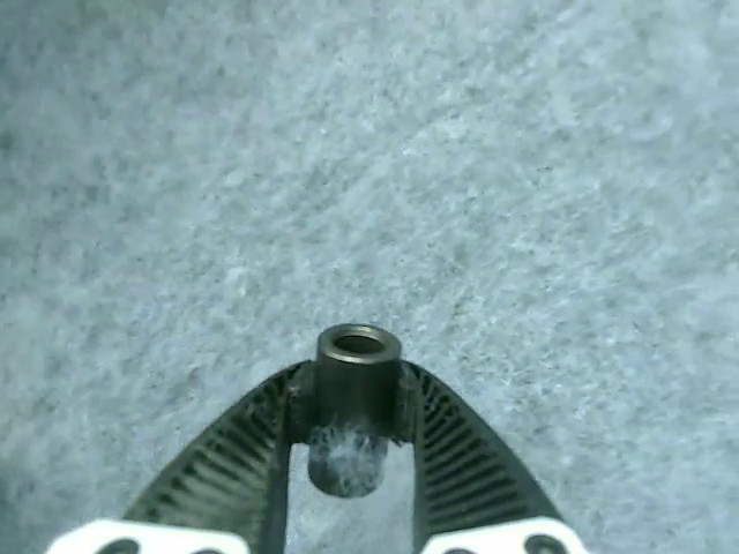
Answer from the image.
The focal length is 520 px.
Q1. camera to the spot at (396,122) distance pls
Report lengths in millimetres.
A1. 161

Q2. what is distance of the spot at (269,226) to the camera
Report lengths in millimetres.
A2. 168

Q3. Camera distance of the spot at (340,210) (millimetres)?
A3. 163

